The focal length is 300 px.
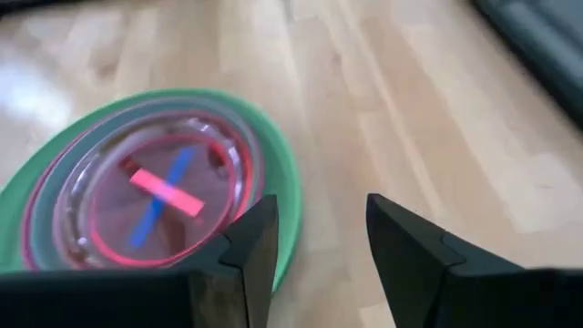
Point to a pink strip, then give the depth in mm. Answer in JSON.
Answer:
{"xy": [187, 202], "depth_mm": 237}

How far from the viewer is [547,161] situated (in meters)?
0.26

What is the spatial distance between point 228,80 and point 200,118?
0.10 metres

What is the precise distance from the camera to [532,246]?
227 mm

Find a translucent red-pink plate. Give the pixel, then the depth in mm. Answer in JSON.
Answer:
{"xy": [91, 219], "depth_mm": 230}

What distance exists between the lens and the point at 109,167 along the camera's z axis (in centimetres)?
25.3

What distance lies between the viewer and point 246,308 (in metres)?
0.07

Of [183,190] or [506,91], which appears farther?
[506,91]

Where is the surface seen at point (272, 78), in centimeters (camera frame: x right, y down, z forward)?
(-2.0, -9.9, 34.6)

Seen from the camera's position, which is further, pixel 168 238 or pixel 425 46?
pixel 425 46

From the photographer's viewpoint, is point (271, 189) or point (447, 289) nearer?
point (447, 289)

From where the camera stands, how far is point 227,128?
0.26m

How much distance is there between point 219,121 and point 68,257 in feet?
0.51

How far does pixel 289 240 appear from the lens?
0.690ft

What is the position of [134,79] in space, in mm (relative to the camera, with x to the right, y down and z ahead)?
(-198, -106, 374)

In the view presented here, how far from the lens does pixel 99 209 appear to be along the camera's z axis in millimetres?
234

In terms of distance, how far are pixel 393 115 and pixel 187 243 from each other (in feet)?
0.74

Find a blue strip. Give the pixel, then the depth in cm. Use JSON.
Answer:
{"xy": [141, 231], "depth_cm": 22.6}

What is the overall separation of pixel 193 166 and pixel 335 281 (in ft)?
0.49

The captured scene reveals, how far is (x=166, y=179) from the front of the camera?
0.25m
